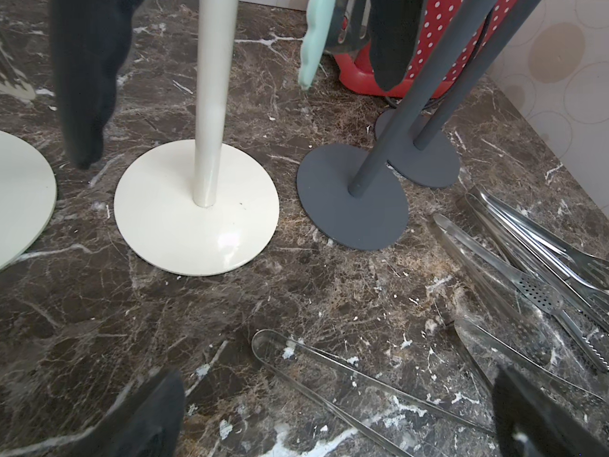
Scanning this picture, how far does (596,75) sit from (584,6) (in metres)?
0.124

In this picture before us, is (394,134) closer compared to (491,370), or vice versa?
(394,134)

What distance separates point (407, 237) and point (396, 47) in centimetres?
22.7

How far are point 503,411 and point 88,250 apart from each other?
28.3 cm

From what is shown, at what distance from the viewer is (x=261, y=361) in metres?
0.249

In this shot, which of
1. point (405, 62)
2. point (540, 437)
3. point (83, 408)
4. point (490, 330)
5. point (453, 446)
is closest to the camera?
point (540, 437)

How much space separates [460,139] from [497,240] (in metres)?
0.177

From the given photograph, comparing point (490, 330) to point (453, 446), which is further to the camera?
point (490, 330)

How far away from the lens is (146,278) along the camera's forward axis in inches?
10.30

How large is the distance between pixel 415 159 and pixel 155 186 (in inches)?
12.51

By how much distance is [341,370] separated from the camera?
0.870 feet

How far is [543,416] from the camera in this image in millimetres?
71

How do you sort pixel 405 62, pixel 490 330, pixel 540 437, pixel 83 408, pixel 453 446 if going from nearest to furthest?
pixel 540 437 < pixel 405 62 < pixel 83 408 < pixel 453 446 < pixel 490 330

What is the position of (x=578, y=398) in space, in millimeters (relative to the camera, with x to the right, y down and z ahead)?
(291, 168, 313)

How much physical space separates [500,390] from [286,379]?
0.607 feet

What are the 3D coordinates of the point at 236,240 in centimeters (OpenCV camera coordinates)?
(-5.9, 0.9, 29.2)

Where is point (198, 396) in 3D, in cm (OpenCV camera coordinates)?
(-7.2, 10.8, 23.4)

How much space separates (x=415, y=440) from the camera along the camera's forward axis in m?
0.255

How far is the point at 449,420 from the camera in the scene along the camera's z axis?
269 mm

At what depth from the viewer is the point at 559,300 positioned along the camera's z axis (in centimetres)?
37.0

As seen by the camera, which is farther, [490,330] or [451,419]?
[490,330]

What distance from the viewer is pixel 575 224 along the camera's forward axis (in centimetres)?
46.1

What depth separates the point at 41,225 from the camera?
258 millimetres
